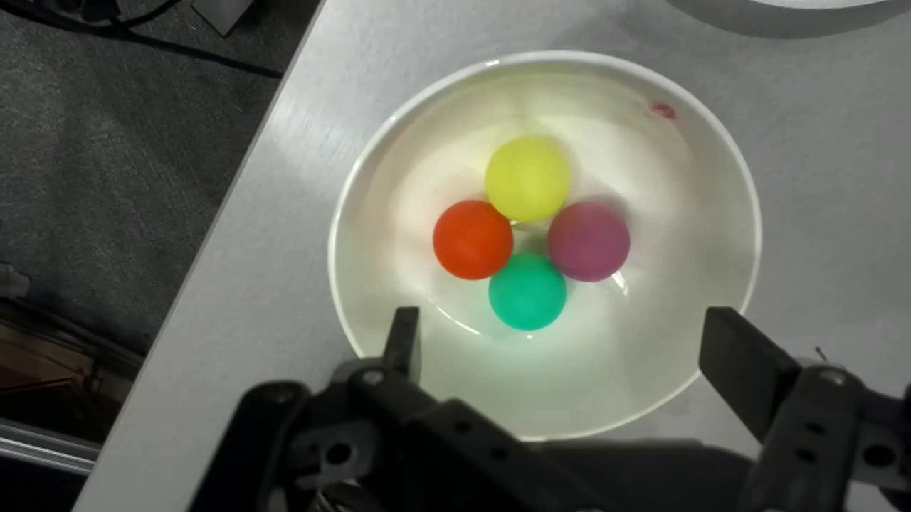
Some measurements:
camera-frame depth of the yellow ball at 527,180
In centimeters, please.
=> 23.2 cm
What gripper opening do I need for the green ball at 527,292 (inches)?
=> 1.5 in
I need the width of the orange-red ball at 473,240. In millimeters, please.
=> 39 mm
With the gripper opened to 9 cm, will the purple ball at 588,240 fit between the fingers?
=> yes
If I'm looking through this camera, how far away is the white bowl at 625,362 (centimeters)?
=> 26.1 cm
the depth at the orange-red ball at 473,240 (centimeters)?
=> 24.5 cm
